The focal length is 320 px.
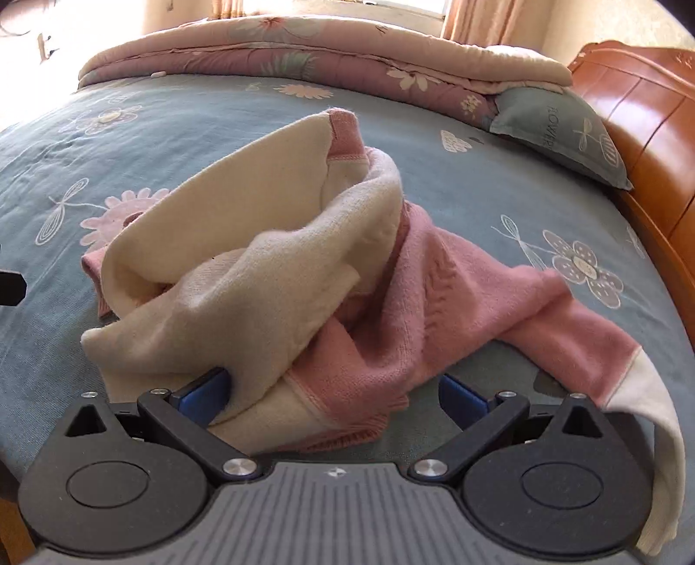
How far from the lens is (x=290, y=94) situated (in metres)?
0.653

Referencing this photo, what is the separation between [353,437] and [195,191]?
160 millimetres

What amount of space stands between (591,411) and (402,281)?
0.124m

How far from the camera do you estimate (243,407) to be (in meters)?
0.122

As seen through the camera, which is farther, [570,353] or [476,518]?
[570,353]

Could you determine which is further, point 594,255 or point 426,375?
point 594,255

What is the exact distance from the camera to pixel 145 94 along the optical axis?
616 millimetres

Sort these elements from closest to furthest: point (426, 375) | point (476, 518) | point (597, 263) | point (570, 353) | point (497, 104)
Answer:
point (476, 518), point (426, 375), point (570, 353), point (597, 263), point (497, 104)

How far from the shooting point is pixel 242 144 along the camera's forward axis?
17.25 inches

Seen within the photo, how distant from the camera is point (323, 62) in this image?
73.6cm

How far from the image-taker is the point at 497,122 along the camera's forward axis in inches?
25.09

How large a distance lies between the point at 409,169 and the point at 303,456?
16.26 inches

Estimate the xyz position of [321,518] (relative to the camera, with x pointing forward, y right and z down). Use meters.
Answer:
(0.045, -0.003, 0.037)

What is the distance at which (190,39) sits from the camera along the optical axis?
0.744 meters

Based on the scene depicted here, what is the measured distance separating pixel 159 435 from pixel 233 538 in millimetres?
44

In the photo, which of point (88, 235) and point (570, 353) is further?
point (88, 235)

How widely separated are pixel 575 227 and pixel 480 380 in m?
0.424

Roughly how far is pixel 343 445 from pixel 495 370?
0.453 ft

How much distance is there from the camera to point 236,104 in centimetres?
55.9

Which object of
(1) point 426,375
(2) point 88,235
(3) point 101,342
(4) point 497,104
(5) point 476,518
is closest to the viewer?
(5) point 476,518

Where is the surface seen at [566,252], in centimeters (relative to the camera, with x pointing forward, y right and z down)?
(38.2, 33.4, -6.8)

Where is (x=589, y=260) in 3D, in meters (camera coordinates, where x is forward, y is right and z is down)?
(0.385, 0.391, -0.060)

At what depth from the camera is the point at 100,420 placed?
6.5cm
